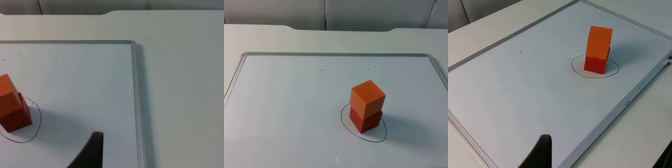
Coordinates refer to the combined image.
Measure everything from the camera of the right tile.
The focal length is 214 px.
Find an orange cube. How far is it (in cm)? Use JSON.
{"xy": [599, 41], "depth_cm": 46.9}
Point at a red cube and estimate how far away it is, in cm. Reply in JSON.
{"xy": [595, 64], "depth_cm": 51.6}
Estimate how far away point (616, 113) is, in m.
0.460
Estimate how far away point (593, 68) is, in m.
0.528
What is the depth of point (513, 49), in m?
0.604
